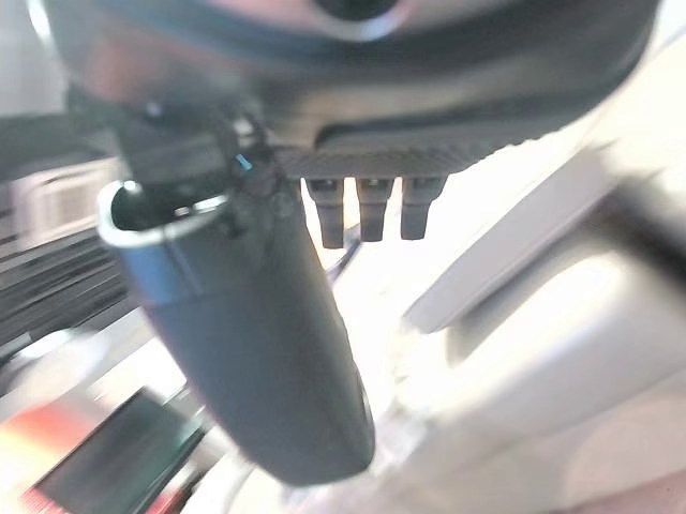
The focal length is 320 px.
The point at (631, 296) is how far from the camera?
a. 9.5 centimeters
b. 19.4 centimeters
b
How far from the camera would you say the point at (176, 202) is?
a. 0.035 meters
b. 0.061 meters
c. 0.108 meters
b
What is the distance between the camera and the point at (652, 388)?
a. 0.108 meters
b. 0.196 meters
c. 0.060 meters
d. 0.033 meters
b
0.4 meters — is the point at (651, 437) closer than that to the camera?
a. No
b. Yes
b
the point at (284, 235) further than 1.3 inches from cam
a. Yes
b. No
a
